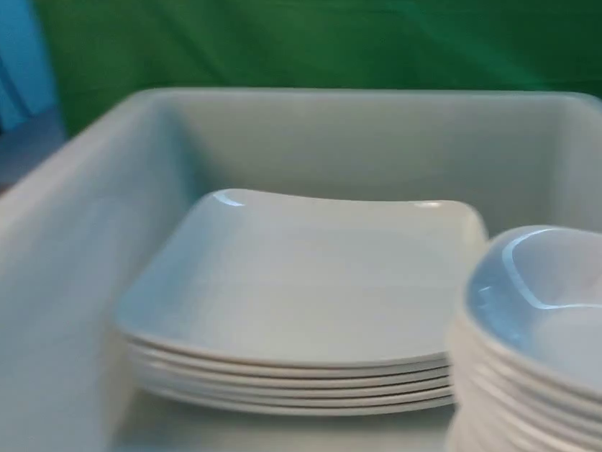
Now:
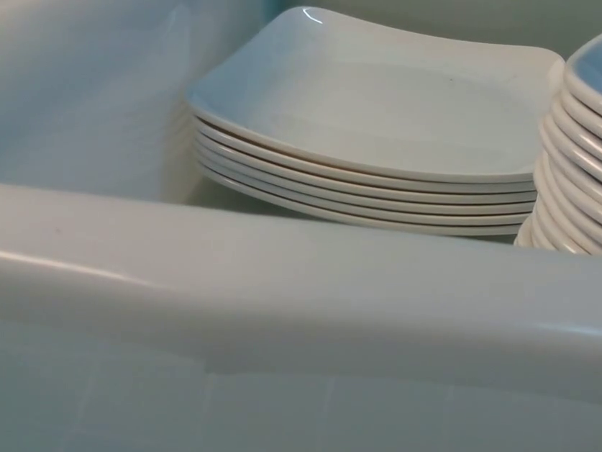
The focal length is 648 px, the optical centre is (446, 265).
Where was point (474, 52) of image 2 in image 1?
[397, 211]
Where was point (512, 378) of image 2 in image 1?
out of view
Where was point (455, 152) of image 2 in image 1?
[386, 325]
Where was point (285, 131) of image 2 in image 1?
[216, 330]
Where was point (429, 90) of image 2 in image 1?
[356, 258]
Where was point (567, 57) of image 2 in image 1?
[484, 202]
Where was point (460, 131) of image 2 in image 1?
[390, 300]
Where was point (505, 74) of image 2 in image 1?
[428, 231]
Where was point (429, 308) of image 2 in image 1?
out of view
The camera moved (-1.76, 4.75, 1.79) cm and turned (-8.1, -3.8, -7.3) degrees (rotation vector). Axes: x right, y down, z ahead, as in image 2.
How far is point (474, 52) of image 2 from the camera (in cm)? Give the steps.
Same point in image 1: (397, 211)
Lens distortion: small
Corrected for the turn = (397, 211) rotated by (8.1, 3.8, 7.3) degrees = (453, 114)
Shift in y = 114 - 52 = 62 px
Pixels from centre = 114 - 265 = -151 px
Depth = (focal length * move down - pixels from centre * move ahead) / shift = (648 * 4.75 - (-151) * 1.79) / 62 = (3078 - (-270.29)) / 62 = 3348.29 / 62 = 54.0 cm
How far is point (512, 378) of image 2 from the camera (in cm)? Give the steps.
Same point in image 1: out of view, so can't triangulate
Depth by eye ~ 13.5 cm
